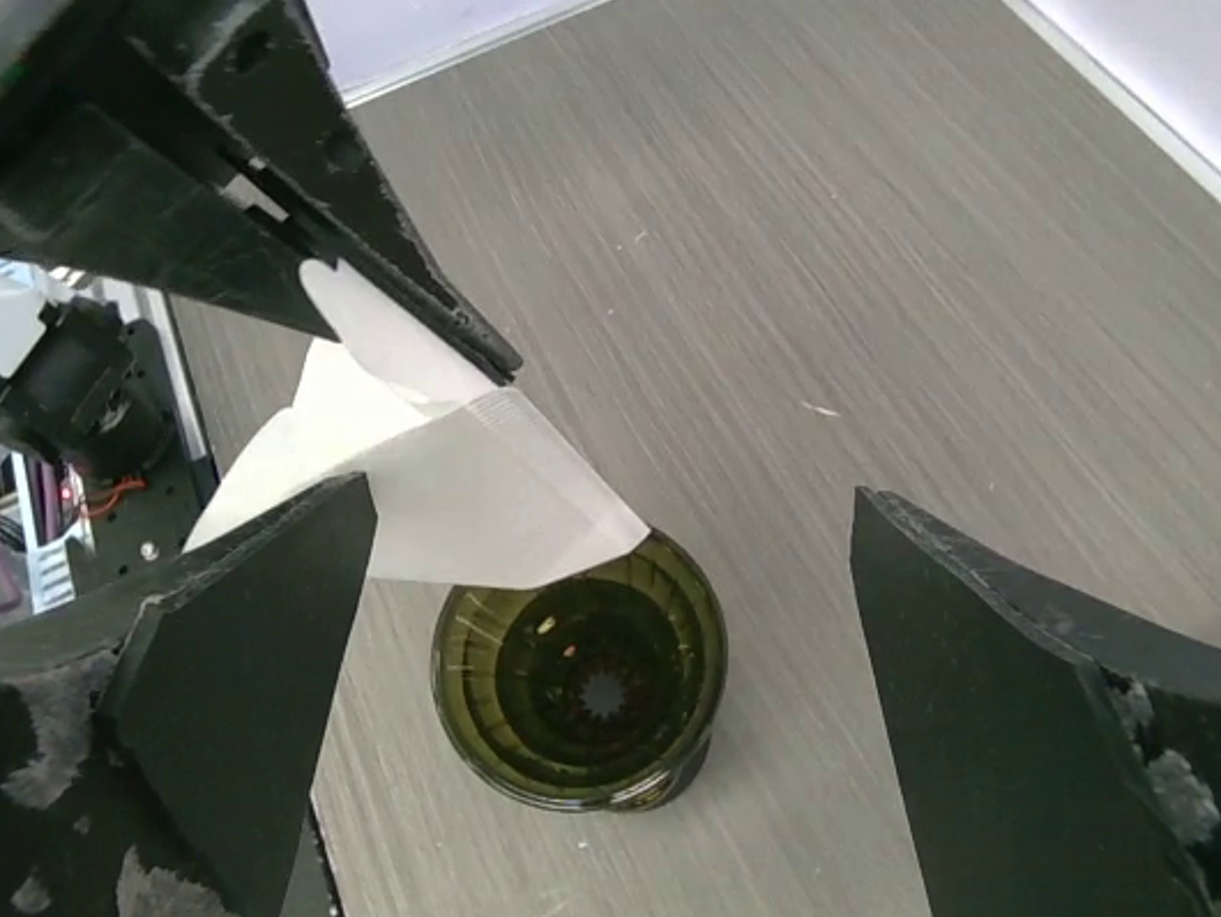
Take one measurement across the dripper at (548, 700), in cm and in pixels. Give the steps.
True size: about 10.1 cm
Endpoints: (446, 730), (725, 650)
Size in pixels = sqrt((725 - 446)^2 + (730 - 650)^2) = 290 px
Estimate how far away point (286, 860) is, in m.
0.117
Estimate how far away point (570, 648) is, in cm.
38.4
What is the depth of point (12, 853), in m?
0.065
